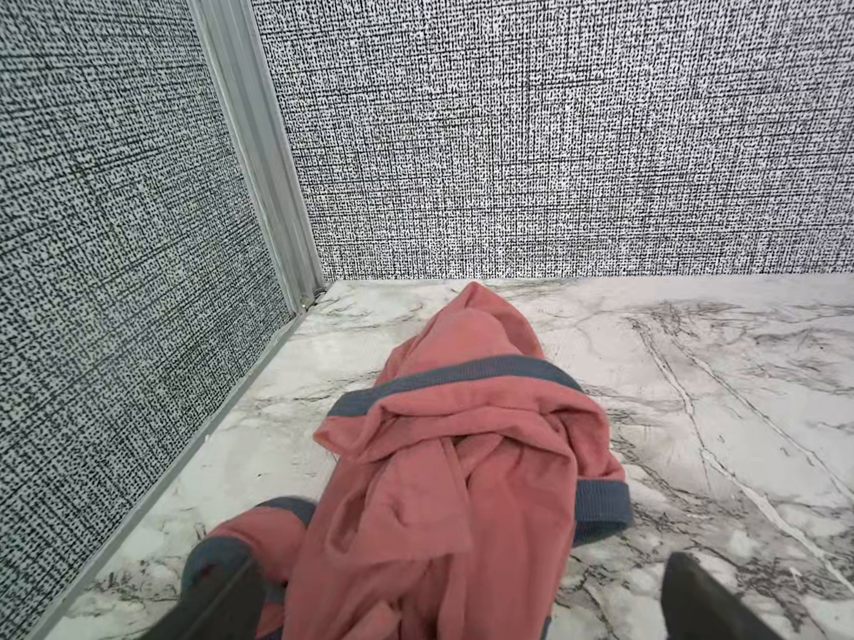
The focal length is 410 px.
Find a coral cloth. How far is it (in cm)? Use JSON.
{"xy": [472, 443], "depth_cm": 18.9}
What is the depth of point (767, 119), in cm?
40.1
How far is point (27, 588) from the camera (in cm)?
25.8
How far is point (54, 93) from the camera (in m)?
0.280
